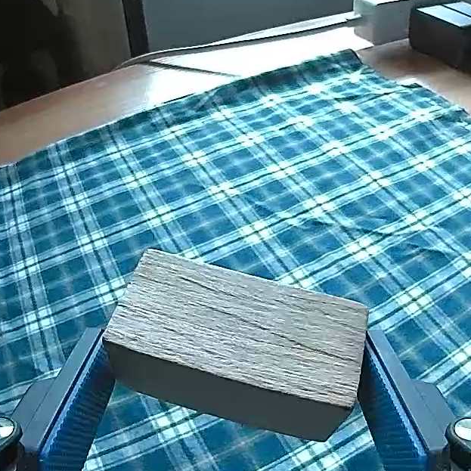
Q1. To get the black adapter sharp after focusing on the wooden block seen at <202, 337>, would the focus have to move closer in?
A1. no

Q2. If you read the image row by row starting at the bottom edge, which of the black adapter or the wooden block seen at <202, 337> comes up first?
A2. the wooden block

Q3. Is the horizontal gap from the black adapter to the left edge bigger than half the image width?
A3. yes

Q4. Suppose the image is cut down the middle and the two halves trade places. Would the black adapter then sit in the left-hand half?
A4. yes

